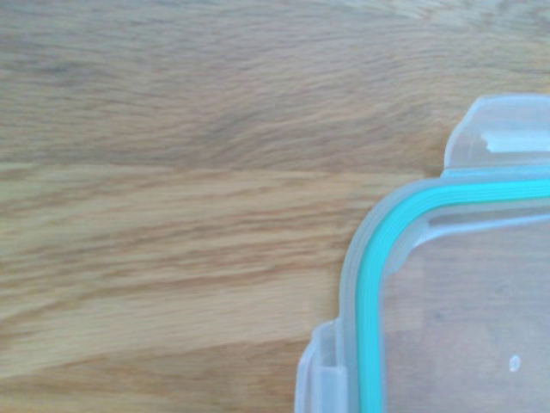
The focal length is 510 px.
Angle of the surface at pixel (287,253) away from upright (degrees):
90°
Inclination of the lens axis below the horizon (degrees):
67°
